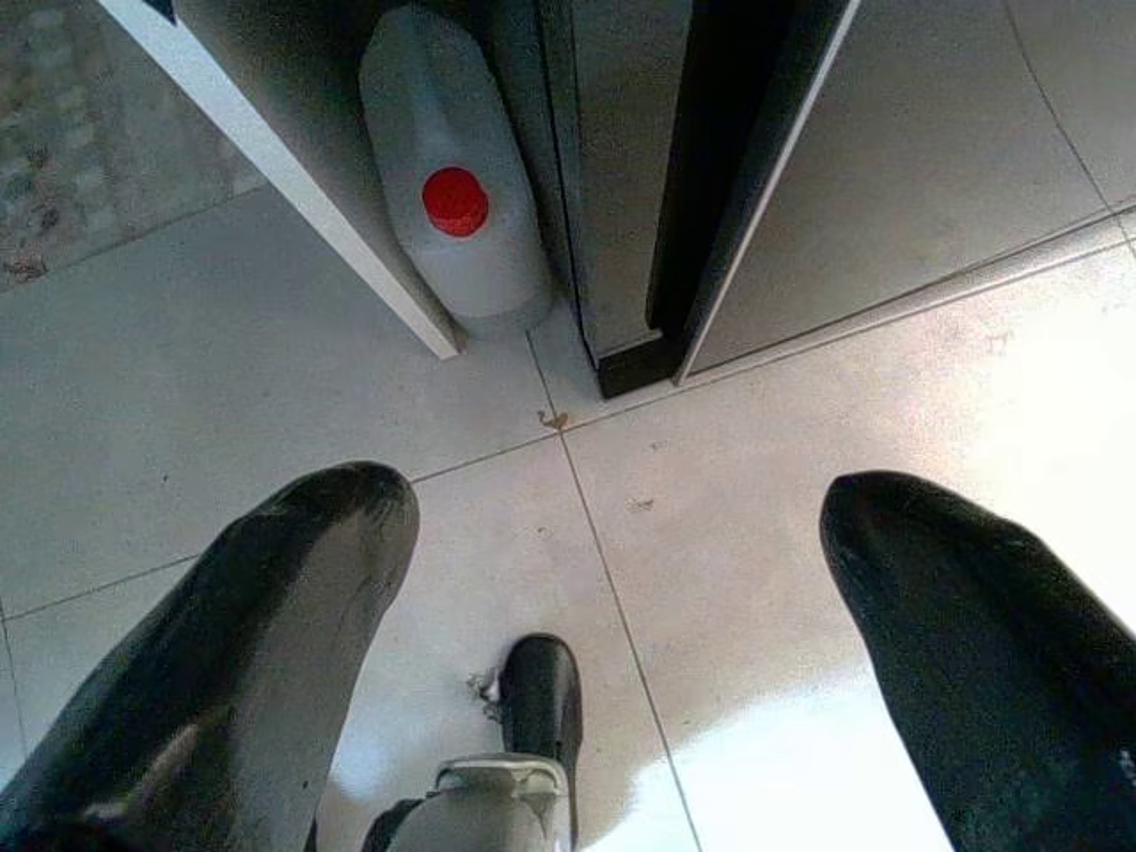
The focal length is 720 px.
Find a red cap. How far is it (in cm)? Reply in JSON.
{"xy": [457, 199], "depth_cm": 49.2}
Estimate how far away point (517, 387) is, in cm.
69.5
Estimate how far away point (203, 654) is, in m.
0.061
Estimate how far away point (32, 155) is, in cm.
77.4
